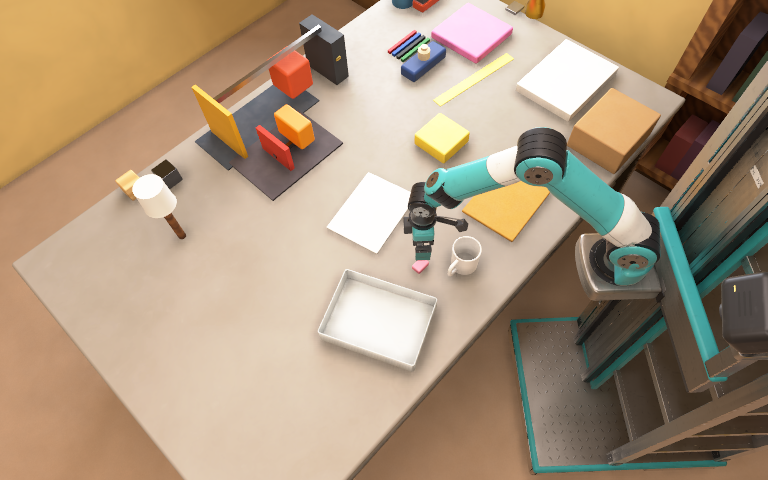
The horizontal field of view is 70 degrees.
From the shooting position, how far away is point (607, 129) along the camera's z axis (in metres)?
1.688

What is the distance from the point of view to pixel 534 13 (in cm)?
207.7

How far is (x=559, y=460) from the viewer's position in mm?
1869

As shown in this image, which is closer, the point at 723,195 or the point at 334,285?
the point at 723,195

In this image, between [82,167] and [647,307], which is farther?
[82,167]

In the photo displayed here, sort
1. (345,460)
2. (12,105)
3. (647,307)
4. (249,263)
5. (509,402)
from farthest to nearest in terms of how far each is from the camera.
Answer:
(12,105), (509,402), (249,263), (647,307), (345,460)

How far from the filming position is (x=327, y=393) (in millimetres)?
1410

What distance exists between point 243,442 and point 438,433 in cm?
92.4

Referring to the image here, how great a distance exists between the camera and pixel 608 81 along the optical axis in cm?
191.6

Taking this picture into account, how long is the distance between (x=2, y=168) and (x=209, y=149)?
1.513 meters

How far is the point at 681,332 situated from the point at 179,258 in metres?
1.342

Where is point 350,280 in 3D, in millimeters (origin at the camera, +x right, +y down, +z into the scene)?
(-96, 116, 1566)

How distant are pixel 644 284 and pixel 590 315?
0.714m

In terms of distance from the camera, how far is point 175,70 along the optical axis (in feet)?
10.020

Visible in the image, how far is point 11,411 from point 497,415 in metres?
1.900

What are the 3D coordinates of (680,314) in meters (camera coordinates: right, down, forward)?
(0.664, 0.167, 1.223)

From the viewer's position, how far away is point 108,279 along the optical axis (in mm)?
1595

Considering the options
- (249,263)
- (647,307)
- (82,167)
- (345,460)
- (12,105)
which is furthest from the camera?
(82,167)

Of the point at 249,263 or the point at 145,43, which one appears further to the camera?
the point at 145,43

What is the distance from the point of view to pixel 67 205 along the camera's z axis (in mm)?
2637

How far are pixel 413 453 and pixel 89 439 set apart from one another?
1237mm

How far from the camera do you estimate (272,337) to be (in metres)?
1.490

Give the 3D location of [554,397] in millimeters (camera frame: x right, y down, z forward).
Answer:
(616, 569, 1974)
